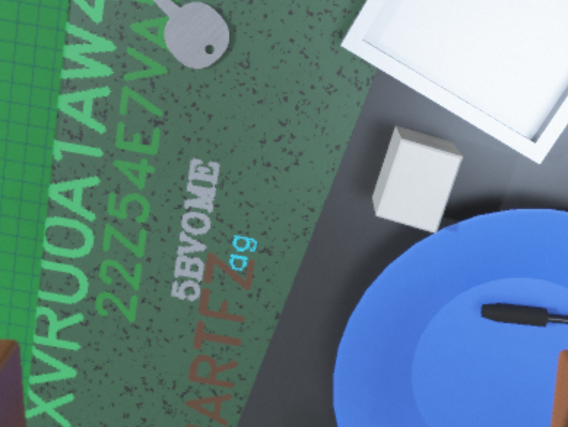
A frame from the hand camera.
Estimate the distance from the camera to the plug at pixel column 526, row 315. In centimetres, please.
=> 37.5
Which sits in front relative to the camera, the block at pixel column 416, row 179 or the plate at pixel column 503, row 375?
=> block
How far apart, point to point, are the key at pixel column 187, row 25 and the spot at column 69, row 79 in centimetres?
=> 5.8
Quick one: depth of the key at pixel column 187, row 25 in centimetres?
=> 35.7
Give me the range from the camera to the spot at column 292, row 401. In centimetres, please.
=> 40.6
